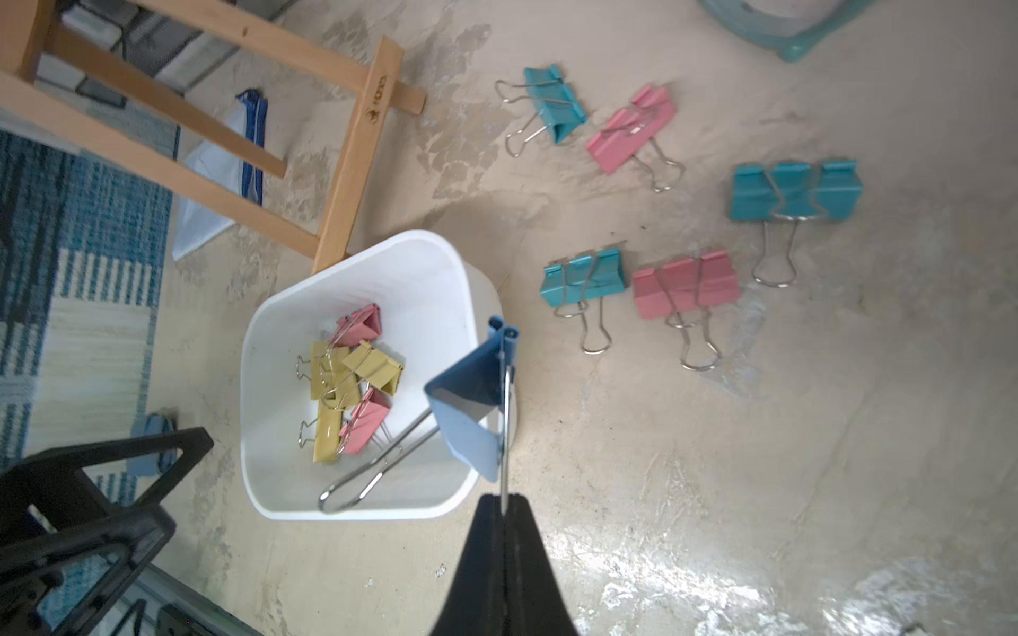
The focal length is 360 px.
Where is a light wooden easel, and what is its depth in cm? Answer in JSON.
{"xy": [366, 80], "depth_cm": 28.6}
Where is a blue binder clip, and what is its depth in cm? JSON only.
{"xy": [560, 111], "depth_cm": 25.1}
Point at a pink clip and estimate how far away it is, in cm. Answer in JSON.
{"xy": [634, 124], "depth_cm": 22.1}
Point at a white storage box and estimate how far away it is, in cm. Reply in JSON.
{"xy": [436, 299], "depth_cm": 30.3}
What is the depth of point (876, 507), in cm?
16.4
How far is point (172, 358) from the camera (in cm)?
54.3
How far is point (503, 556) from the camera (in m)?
0.073
